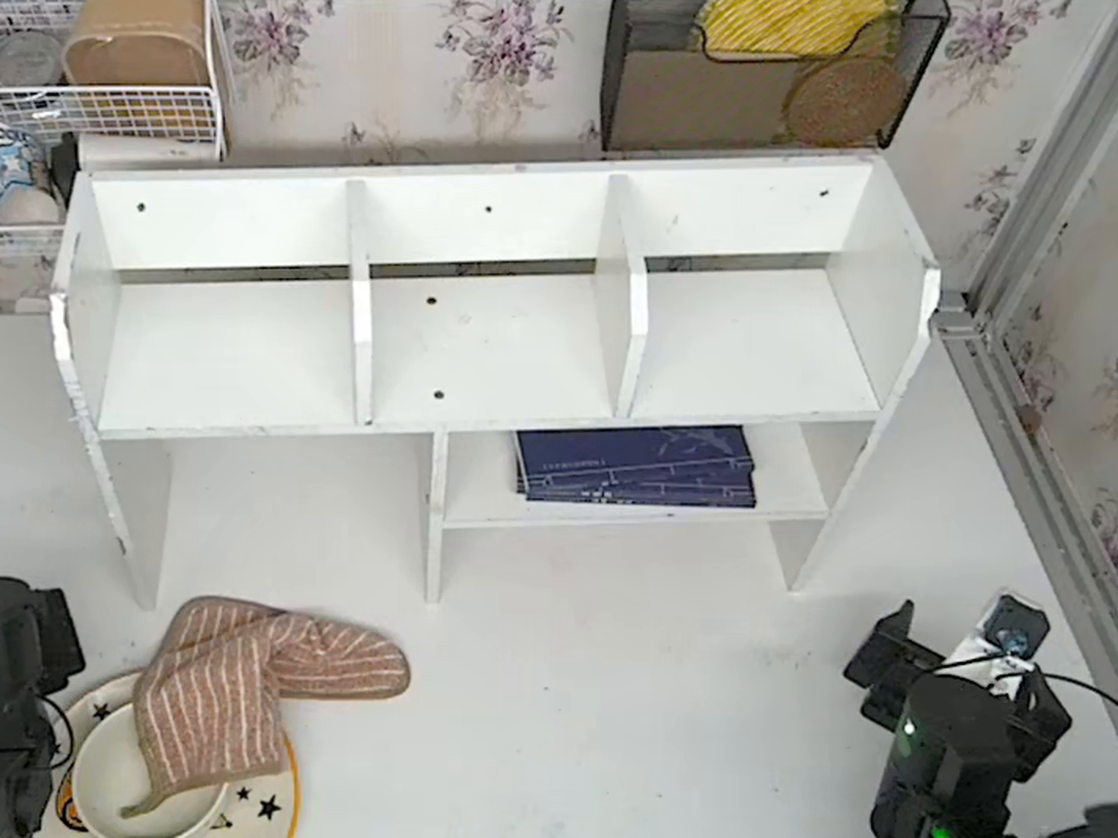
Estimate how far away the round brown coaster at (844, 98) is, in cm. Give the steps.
Physical span: about 10.3 cm
Endpoints: (785, 98), (904, 98)
Span in the image = 904 - 785 = 119 px
Focal length: about 1150 px
Depth = focal length * physical span / span in the image = 1150 * 10.3 / 119 = 99.5 cm
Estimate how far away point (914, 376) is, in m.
0.79
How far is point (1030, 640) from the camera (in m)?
0.75
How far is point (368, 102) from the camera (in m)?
1.10
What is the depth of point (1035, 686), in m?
0.84
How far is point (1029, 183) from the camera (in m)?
1.17
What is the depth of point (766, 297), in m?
0.92
